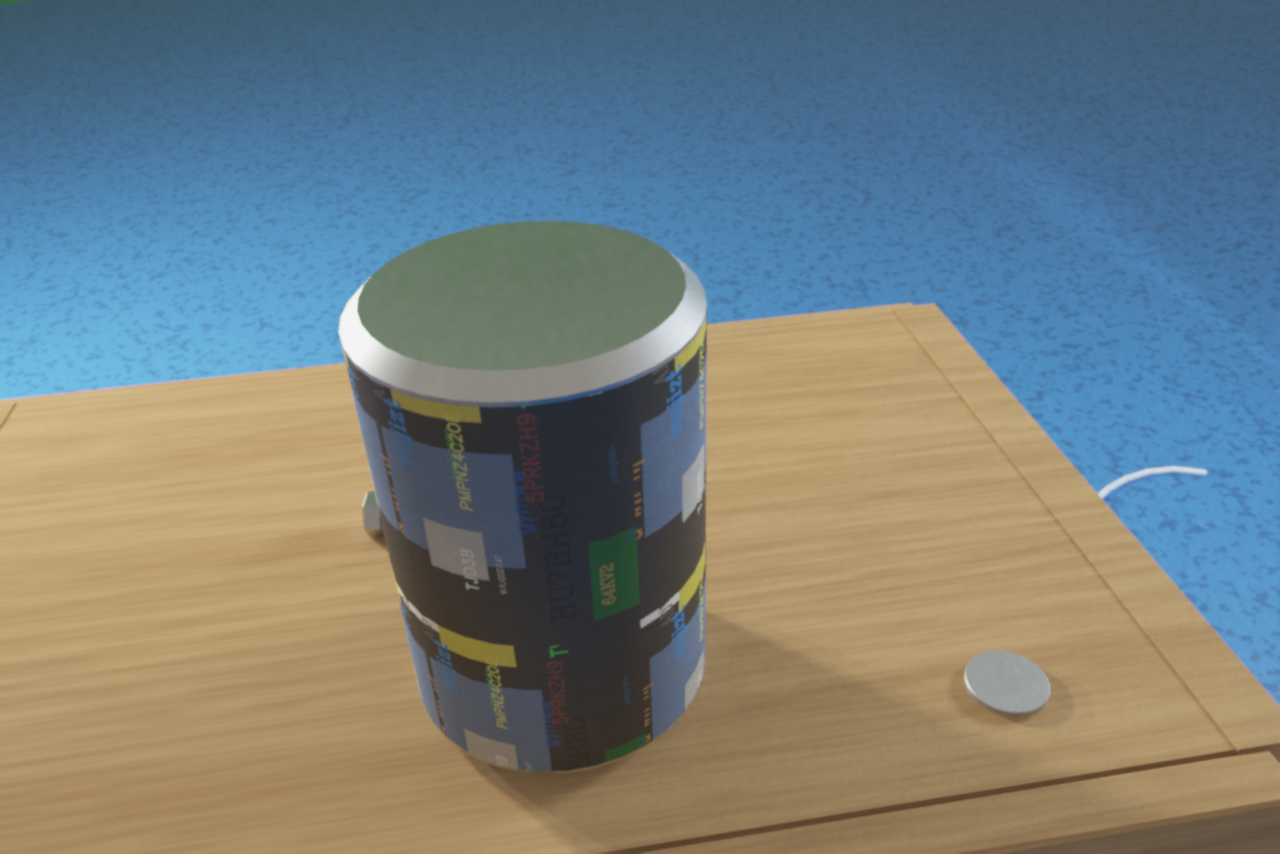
From the camera, how far is the coin seen at (x=1007, y=684) (centimeters)? Leave out the unit.
25.8
From the camera, how far is the can seen at (x=541, y=483) (centimeters)? Leave out the unit.
19.1
From the camera, how far is point (x=1052, y=805) (centimeters)? Leave out the unit.
23.2
From the camera, how far is point (x=1257, y=695) (centimeters)? Leave out the unit.
25.4
From the camera, how far is point (x=210, y=167) (centimeters)? Leave out the unit.
137.8
From the camera, how far is point (x=590, y=275) (centimeters)? Leave out the unit.
21.2
